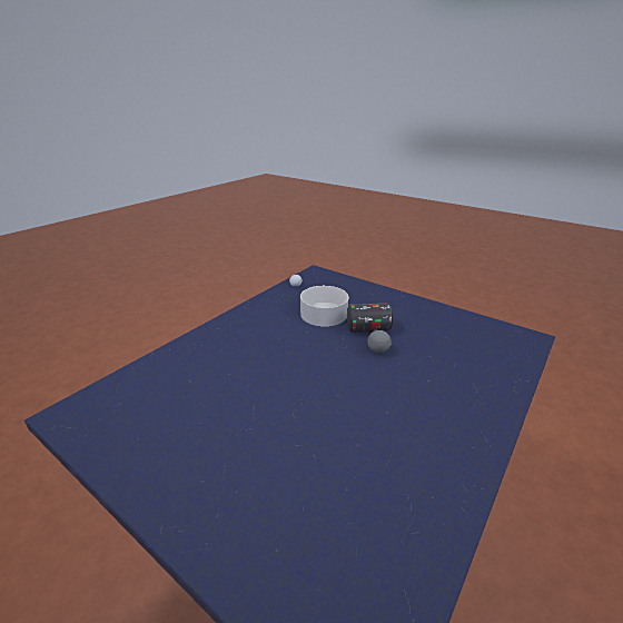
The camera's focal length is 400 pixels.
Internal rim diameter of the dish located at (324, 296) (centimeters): 13.2
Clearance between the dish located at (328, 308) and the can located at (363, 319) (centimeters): 1.3
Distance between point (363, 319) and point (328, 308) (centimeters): 10.1
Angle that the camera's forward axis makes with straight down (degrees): 60
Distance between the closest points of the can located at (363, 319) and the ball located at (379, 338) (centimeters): 3.7
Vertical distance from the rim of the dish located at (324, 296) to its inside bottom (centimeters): 5.5
